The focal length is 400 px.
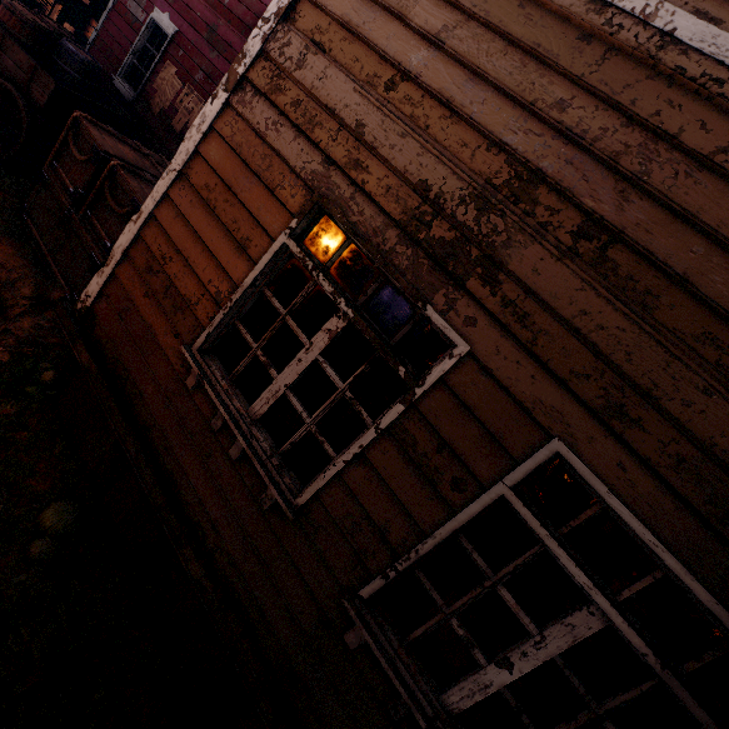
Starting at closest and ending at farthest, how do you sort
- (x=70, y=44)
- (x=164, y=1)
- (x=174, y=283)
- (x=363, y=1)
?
(x=363, y=1) → (x=174, y=283) → (x=70, y=44) → (x=164, y=1)

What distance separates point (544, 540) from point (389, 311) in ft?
4.88

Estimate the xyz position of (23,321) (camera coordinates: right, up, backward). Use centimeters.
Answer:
(-348, 44, -403)

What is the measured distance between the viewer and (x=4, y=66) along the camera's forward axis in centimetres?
589

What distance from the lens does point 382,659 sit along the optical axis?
2.20 m

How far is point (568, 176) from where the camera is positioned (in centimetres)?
196

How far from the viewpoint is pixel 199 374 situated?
9.30 ft

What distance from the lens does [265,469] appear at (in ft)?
8.54

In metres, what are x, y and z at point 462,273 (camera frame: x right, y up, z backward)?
(0.53, 0.50, -2.16)

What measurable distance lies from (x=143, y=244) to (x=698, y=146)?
12.0 feet

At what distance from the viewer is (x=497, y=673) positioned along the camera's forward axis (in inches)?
82.1

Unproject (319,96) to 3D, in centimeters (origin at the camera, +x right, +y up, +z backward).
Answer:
(-30, 176, -258)

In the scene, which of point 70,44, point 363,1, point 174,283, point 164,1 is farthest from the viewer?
point 164,1

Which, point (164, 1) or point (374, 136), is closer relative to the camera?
point (374, 136)

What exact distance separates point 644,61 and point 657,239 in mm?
846

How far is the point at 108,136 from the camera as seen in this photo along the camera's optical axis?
5254mm

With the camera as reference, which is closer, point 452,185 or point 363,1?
point 452,185

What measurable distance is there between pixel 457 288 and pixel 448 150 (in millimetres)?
789

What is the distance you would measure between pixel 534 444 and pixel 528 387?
28 cm

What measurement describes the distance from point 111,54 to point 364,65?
9282 millimetres

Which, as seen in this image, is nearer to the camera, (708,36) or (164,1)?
(708,36)

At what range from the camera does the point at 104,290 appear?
348cm

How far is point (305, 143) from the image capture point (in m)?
2.64
